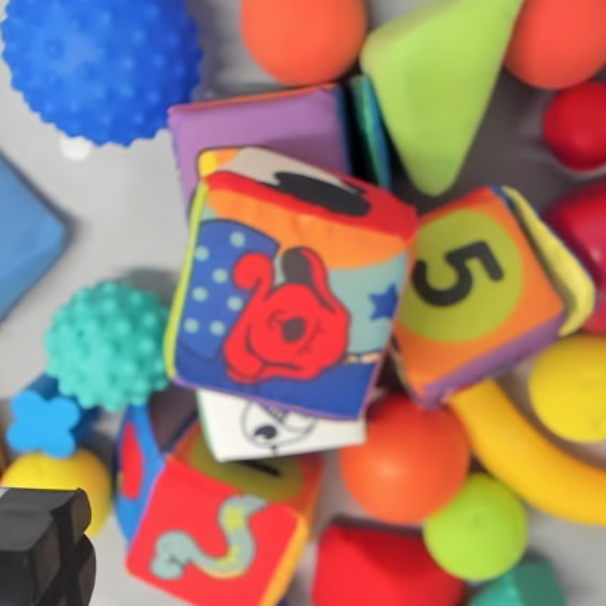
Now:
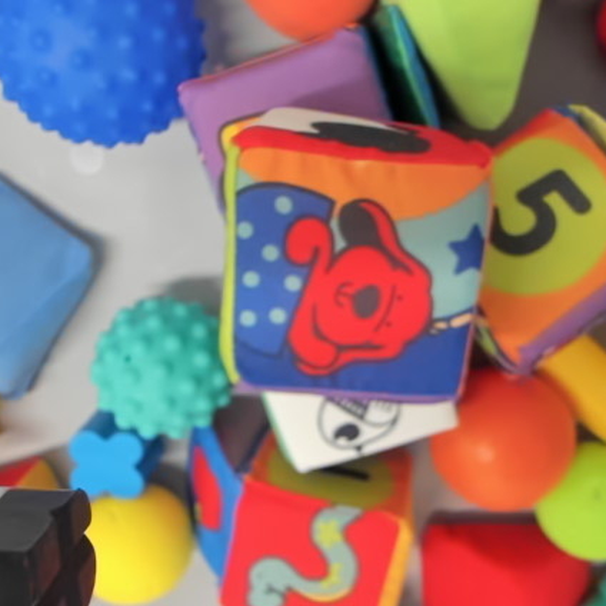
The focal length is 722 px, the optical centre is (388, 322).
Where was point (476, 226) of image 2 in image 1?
[393, 285]
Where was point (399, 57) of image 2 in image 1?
[364, 122]
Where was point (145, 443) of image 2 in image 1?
[82, 411]
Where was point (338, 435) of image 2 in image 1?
[257, 433]
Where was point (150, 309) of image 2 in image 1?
[109, 292]
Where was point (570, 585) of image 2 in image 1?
[443, 598]
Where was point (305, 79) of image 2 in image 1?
[280, 125]
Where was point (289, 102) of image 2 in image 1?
[263, 142]
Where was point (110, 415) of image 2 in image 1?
[55, 380]
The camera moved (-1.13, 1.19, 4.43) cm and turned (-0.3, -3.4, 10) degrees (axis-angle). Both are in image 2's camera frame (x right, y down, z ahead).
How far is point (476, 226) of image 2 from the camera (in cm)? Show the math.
Match in image 1: (393, 285)
Lens distortion: small
Corrected for the turn = (393, 285) rotated by (0.3, 3.4, -10) degrees = (429, 277)
Shift in y = 277 - 226 = 51 px
Pixels from centre = 277 - 322 = -45 px
Depth = (focal length * move down - pixels from centre * move ahead) / shift = (722 * 1.19 - (-45) * 4.43) / 51 = (859.18 - (-199.35)) / 51 = 1058.53 / 51 = 20.8 cm
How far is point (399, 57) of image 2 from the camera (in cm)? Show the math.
Match in image 1: (364, 122)
Lens distortion: small
Corrected for the turn = (364, 122) rotated by (0.3, 3.4, -10) degrees = (372, 122)
Shift in y = 122 - 57 = 65 px
Pixels from centre = 122 - 322 = -200 px
Depth = (focal length * move down - pixels from centre * move ahead) / shift = (722 * 1.19 - (-200) * 4.43) / 65 = (859.18 - (-886)) / 65 = 1745.18 / 65 = 26.8 cm
